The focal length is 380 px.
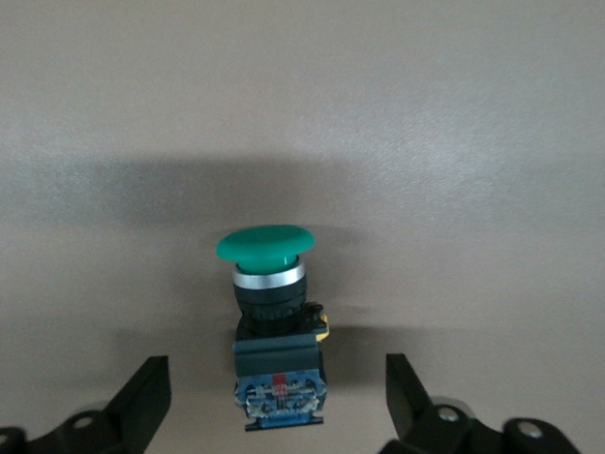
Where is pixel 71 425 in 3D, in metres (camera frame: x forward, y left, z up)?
(0.102, 0.063, -0.054)

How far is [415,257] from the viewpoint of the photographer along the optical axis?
165 mm

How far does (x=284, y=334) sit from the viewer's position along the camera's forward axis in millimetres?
147

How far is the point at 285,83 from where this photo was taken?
156 mm

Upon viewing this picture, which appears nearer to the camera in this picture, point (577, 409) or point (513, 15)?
point (513, 15)

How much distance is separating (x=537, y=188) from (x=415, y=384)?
100mm

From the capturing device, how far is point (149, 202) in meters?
0.17

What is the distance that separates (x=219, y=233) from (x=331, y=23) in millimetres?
100

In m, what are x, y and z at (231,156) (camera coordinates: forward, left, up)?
(0.161, 0.030, 0.030)

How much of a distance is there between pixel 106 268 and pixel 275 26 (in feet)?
0.42

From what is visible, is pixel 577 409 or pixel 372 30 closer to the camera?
pixel 372 30

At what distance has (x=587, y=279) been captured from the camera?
0.539ft

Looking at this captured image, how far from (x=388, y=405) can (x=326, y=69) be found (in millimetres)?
137

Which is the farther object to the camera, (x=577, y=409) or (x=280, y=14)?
(x=577, y=409)

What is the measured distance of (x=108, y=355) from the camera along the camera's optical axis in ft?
0.58

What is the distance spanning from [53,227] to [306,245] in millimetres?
116

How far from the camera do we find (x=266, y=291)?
0.466ft

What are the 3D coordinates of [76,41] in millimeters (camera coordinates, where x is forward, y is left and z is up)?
(156, 95, 78)

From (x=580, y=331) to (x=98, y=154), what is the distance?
22.9 centimetres

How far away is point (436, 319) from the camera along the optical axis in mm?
169

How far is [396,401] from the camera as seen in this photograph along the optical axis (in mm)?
133
